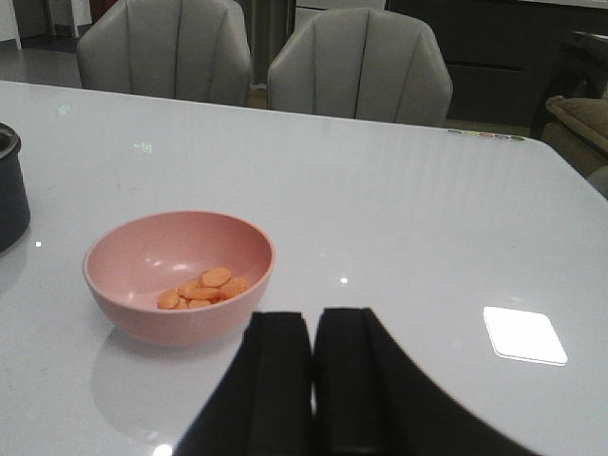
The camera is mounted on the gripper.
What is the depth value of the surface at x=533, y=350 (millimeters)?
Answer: 371
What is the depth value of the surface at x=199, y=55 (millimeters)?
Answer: 1338
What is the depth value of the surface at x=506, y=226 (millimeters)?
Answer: 555
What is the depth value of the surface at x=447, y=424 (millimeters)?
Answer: 76
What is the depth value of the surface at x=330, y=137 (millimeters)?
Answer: 793
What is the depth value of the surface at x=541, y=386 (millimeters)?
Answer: 338
